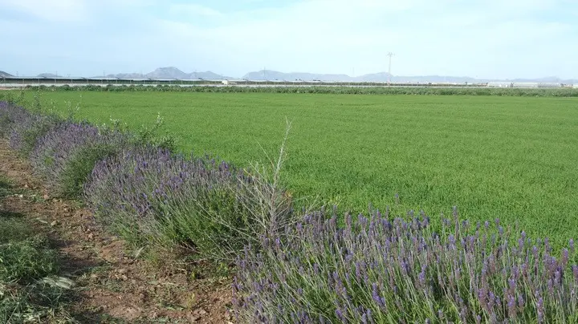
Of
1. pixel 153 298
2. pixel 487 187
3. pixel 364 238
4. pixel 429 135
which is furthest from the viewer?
pixel 429 135

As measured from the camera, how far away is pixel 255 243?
482 centimetres

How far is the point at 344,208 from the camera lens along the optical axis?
7988mm

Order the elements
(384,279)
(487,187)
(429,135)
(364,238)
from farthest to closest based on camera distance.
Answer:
(429,135) → (487,187) → (364,238) → (384,279)

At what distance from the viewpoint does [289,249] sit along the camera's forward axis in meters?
4.25

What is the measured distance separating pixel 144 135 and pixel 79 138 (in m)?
1.41

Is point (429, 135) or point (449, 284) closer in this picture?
point (449, 284)

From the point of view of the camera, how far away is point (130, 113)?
33688mm

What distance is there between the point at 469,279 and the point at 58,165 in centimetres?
740

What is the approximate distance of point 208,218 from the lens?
4848 millimetres

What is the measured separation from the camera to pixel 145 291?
4906 millimetres

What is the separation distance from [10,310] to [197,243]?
161 cm

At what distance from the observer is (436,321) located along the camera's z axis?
2.50m

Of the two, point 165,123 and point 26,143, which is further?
point 165,123

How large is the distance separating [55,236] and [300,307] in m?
4.56

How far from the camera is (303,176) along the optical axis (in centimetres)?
1180

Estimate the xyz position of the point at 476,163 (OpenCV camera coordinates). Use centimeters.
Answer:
(522, 3, 1462)

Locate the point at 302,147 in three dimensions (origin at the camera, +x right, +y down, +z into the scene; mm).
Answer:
(446, -500, 17688)

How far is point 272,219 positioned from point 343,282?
1359 millimetres

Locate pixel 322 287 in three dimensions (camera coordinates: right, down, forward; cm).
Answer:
(20, 74, 311)

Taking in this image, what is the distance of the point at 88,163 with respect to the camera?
805 centimetres

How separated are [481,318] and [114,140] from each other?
25.0 ft

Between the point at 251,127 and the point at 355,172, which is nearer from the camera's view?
the point at 355,172
